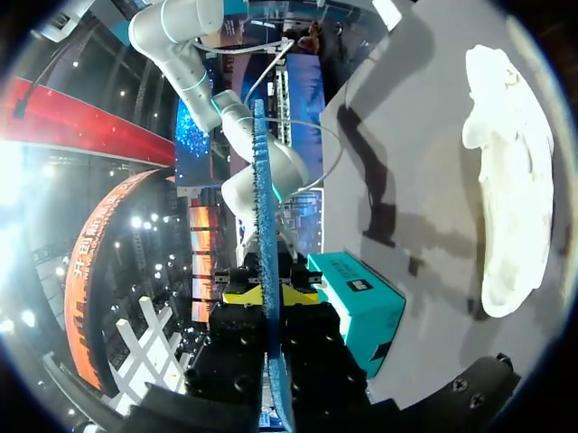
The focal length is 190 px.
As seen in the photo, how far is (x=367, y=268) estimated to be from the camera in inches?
20.06

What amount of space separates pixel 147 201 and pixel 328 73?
5.117m

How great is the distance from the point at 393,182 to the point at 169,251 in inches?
246.64

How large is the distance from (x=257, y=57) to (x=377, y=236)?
288.9 centimetres

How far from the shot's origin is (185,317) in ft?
18.417

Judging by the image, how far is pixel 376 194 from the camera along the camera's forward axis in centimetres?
45.6

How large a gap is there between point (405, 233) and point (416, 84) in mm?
311

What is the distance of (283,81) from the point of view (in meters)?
2.199

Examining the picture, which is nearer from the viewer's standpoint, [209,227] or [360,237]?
[360,237]

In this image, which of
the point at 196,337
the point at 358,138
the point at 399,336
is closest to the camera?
the point at 399,336

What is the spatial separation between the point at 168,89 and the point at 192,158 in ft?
13.733

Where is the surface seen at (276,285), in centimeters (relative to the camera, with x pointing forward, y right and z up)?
(8.0, -0.3, -3.1)

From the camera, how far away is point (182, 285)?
571.5 centimetres

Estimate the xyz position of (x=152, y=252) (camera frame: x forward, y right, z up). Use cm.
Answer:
(446.9, -373.9, -103.1)

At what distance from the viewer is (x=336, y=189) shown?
74.6 cm

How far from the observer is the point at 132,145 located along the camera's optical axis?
2.876 metres

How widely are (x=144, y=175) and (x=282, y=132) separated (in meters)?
3.814

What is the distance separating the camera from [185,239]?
5.912 meters

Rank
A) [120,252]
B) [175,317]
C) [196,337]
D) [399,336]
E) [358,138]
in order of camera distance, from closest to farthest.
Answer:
1. [399,336]
2. [358,138]
3. [120,252]
4. [175,317]
5. [196,337]

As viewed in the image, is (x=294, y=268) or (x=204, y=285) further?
(x=204, y=285)

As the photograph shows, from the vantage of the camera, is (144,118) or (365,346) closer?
(365,346)

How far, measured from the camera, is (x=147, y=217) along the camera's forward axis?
14.058 feet

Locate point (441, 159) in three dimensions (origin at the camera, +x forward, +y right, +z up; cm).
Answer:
(22.7, 26.4, 9.5)
